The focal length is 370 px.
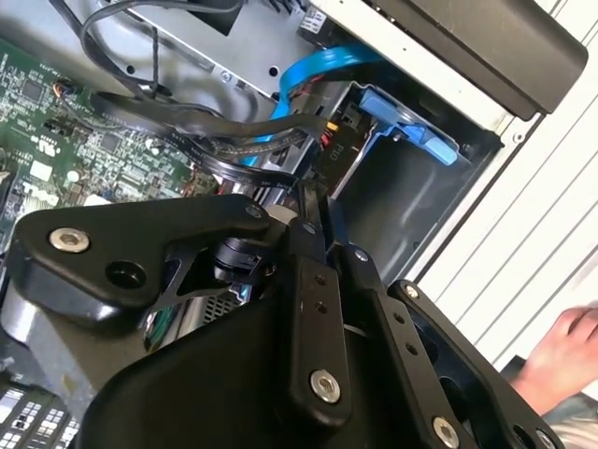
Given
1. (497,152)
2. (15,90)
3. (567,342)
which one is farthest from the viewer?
(567,342)

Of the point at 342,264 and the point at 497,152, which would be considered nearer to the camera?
the point at 342,264

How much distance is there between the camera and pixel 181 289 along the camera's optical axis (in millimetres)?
106

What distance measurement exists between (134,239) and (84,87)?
0.239 meters

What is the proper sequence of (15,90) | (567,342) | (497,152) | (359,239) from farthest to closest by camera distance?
1. (567,342)
2. (15,90)
3. (359,239)
4. (497,152)

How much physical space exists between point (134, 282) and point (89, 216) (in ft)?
0.061

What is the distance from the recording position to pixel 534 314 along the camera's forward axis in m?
0.402

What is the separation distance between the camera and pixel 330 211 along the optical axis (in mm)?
143

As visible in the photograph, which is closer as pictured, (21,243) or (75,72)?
(21,243)

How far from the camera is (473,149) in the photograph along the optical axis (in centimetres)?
16.4

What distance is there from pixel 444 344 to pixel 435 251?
0.249ft

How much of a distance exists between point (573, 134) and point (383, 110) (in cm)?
27.6

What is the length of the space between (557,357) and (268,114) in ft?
1.827

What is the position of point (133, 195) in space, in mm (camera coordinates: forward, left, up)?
(293, 131, 21)

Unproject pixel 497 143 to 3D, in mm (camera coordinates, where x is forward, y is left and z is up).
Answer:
(154, -84, 33)

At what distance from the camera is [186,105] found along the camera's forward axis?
27.3 cm

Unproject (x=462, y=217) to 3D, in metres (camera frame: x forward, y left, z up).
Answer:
(0.165, -0.074, 0.002)

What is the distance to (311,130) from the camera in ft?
0.514

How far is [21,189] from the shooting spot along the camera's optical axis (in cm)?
28.3

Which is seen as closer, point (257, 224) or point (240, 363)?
point (240, 363)

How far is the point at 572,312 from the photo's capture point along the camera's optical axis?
544 millimetres

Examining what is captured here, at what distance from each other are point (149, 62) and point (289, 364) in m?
0.271

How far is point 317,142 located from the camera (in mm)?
160
